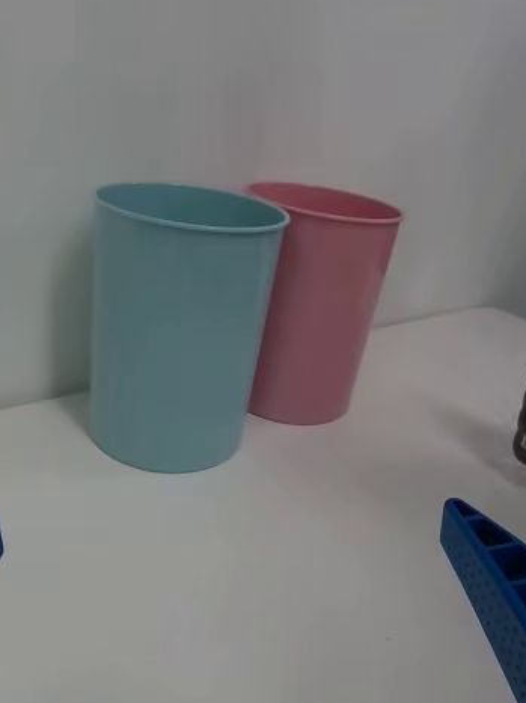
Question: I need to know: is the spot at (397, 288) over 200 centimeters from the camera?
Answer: No.

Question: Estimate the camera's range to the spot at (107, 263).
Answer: 43.9 centimeters.

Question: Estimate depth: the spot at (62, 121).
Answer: 48.6 centimeters.

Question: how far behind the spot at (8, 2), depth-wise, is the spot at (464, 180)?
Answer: 44.4 centimeters.

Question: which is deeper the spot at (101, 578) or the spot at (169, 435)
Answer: The spot at (169, 435).

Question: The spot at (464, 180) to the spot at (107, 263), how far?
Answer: 62.4 centimeters.

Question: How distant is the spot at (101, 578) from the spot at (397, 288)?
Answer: 64.0 centimeters.

